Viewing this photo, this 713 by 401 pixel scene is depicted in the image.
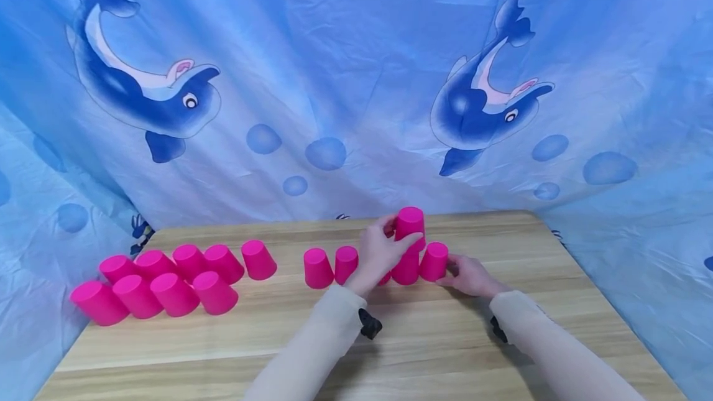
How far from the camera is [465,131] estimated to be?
1.895 ft

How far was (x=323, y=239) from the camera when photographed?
28.02 inches

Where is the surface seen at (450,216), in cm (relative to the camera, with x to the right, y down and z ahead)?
(26.3, 4.8, 79.3)

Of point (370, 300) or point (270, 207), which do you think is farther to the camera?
point (270, 207)

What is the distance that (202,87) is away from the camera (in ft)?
1.759

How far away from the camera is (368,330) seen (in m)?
0.423

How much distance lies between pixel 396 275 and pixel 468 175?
0.976 feet

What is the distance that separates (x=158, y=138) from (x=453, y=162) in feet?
1.981

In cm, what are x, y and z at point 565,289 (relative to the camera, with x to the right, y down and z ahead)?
(43.9, 20.8, 57.7)

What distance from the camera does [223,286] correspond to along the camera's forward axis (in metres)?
0.565

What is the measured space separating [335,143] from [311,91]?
122mm

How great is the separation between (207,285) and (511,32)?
0.697m

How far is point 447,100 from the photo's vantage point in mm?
529

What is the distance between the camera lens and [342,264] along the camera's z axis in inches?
22.90

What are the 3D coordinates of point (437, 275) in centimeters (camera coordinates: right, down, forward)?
(17.0, 17.5, 59.3)

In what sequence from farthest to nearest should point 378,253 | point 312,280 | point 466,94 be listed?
point 312,280 > point 466,94 > point 378,253

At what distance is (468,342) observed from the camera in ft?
1.641

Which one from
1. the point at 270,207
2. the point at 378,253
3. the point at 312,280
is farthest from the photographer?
the point at 270,207

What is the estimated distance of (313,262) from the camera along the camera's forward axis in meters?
0.556

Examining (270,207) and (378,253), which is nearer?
(378,253)

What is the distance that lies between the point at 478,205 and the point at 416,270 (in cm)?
29.7

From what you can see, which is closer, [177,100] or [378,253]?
[378,253]

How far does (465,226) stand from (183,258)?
643mm
